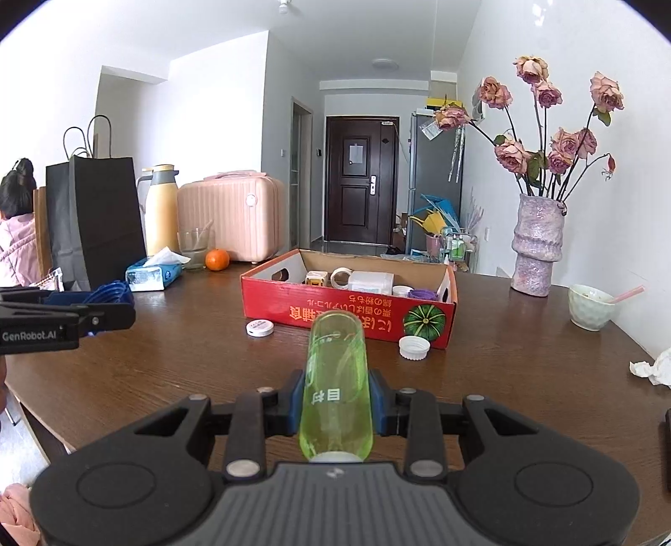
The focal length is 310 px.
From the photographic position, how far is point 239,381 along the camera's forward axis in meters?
0.338

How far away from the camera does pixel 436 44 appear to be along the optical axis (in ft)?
7.257

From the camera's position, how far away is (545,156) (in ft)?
1.676

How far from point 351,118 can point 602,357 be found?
16.265ft

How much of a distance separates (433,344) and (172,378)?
342 mm

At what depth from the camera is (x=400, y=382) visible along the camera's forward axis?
345 millimetres

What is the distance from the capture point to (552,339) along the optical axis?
0.441m

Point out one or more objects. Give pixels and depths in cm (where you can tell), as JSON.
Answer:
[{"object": "flat white round case", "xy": [259, 326], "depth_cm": 45.0}, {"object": "white cap", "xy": [414, 347], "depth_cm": 38.9}, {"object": "clear green bottle", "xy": [336, 378]}]

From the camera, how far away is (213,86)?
2.516 metres

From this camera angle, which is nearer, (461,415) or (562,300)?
(461,415)

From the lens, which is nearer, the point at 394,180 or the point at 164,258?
the point at 164,258

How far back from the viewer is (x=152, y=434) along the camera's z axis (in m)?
0.069

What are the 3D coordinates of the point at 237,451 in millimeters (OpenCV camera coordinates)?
(-22, 33, 61)

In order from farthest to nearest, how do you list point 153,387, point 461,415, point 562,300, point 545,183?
1. point 562,300
2. point 545,183
3. point 153,387
4. point 461,415

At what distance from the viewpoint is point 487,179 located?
6.145ft

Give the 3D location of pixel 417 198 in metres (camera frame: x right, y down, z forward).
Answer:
(0.817, -1.077, 3.001)

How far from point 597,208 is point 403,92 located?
442.2 centimetres

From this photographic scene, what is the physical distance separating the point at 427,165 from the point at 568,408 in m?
3.061
